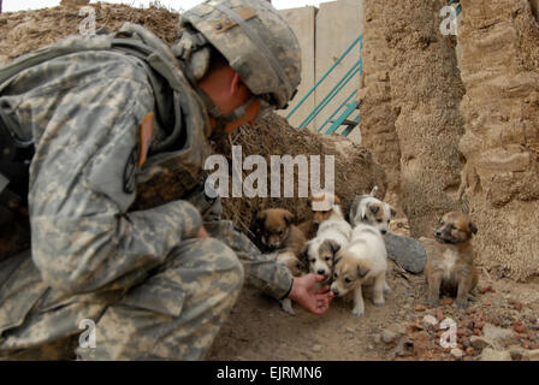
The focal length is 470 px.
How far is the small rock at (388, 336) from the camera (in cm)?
302.3
